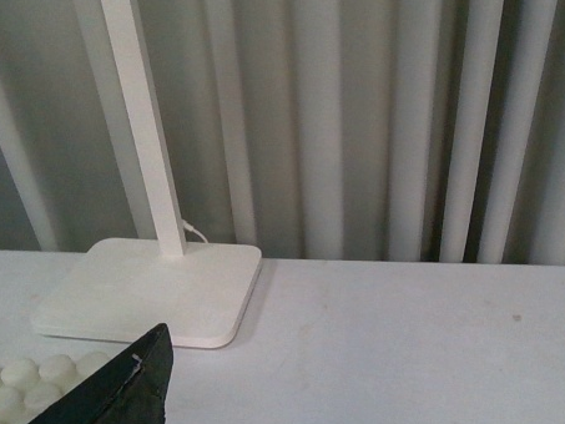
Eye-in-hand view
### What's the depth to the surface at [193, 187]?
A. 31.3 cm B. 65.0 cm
B

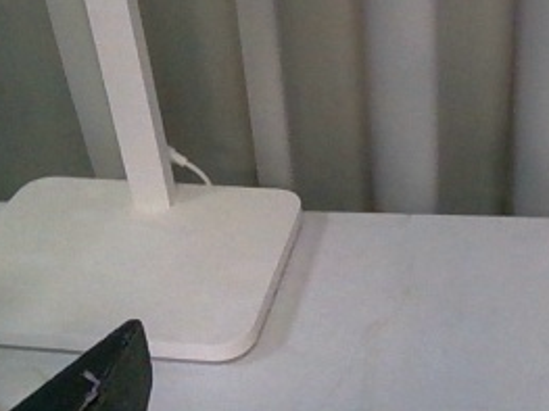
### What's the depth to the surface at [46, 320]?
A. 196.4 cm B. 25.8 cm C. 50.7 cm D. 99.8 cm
C

